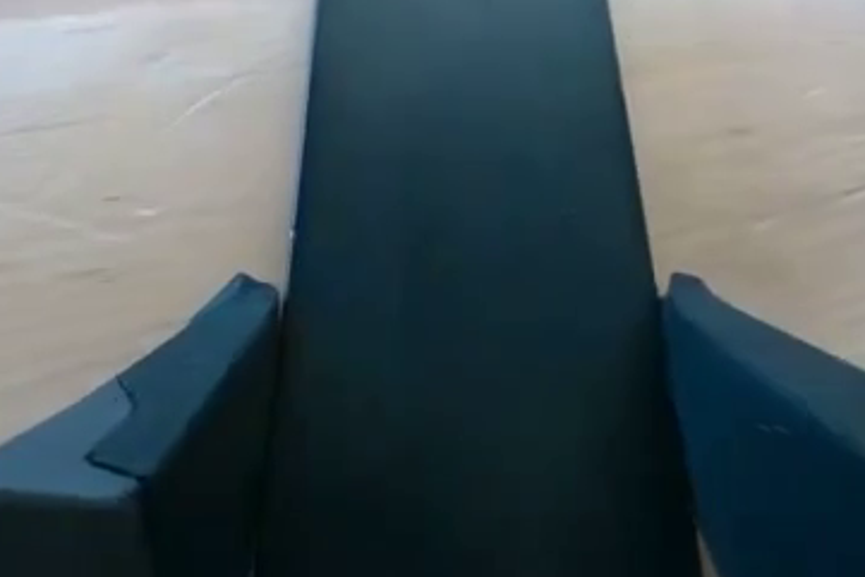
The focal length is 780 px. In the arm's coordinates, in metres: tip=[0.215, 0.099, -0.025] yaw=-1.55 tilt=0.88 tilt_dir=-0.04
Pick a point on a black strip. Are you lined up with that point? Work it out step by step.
Black strip: at (478, 487)
Spot straight below the gripper: (463, 319)
Gap right in the picture ≈ -0.001 m
Gap up in the picture ≈ -0.024 m
Picture right, in the arm's axes = (cos(yaw), sin(yaw)) = (cos(-1.55), sin(-1.55)) = (0.021, -1.000)
Picture up, in the arm's axes = (-sin(yaw), cos(yaw)) = (1.000, 0.021)
Move = gap right × picture right + gap up × picture up = -0.001 × (0.021, -1.000) + (-0.024) × (1.000, 0.021) = (-0.024, 0.000) m
Goal = tip + move = (0.215, 0.099) + (-0.024, 0.000) = (0.191, 0.099) m
Length of the move = √((-0.024)² + 0.000²) = 0.024 m
Lined up (within 0.02 m)? 0.024 ≥ 0.02, so no
